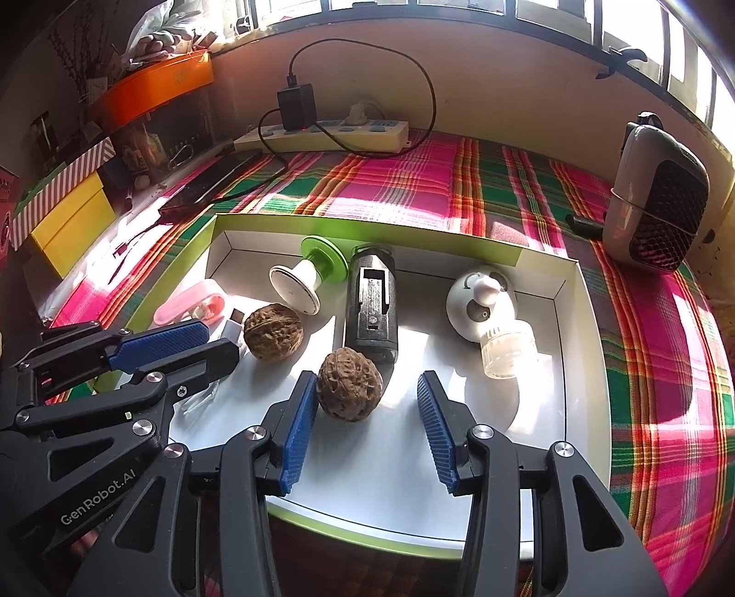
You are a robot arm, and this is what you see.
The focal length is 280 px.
From this photo, how wide is the brown wrinkled walnut located at (348, 384)?
=> I'd put it at 2.7 cm.
how far between the brown wrinkled walnut located at (348, 384) and the power strip located at (376, 135)
=> 30.5 cm or so.
Estimate depth: the power strip.
=> About 29.6 cm from the camera.
